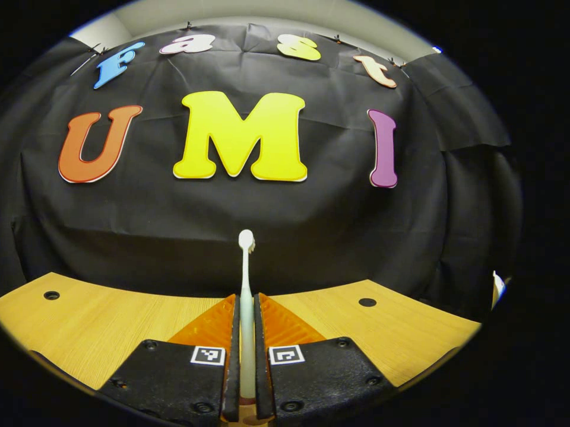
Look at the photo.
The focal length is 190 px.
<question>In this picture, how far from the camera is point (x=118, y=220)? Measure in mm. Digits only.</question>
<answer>325</answer>
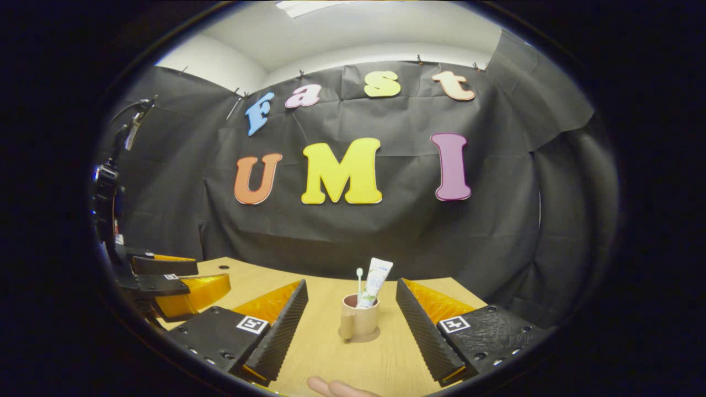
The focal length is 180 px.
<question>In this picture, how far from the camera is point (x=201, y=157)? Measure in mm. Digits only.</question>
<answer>756</answer>
